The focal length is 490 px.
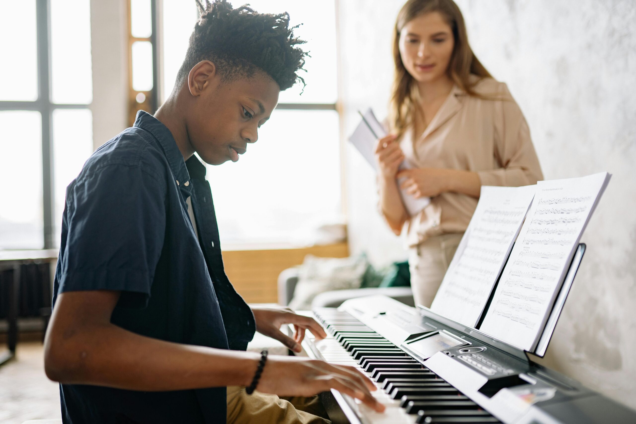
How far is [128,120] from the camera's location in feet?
16.7

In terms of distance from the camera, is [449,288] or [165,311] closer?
[165,311]

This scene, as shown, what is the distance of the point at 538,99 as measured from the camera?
2125 millimetres

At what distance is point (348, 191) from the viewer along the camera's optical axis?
17.9 ft

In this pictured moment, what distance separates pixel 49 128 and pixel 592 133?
5050 mm

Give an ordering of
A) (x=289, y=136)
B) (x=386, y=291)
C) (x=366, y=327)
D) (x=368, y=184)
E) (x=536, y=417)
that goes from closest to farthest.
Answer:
(x=536, y=417)
(x=366, y=327)
(x=386, y=291)
(x=368, y=184)
(x=289, y=136)

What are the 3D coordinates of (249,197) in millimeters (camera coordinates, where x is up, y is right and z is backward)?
(159, -772, -5445)

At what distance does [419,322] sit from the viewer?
3.84 ft

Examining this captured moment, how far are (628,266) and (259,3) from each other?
12.6 ft

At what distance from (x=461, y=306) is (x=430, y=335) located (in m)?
0.09

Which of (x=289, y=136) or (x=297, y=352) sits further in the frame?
(x=289, y=136)

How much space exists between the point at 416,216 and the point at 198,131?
945mm

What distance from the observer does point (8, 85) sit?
5066mm

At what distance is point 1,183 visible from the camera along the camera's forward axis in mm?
5023

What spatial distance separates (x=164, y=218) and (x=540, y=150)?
1.84 m

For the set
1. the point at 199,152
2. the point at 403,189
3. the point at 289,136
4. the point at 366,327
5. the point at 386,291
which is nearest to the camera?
the point at 199,152

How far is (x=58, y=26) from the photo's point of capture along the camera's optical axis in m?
5.14

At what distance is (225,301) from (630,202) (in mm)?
1383

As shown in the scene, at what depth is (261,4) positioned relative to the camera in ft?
14.7

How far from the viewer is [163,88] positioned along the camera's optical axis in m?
5.27

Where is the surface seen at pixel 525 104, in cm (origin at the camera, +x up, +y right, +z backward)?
(49, 95, -223)

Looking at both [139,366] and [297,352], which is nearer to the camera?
[139,366]

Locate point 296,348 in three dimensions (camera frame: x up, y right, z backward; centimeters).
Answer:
(-33, -5, -117)
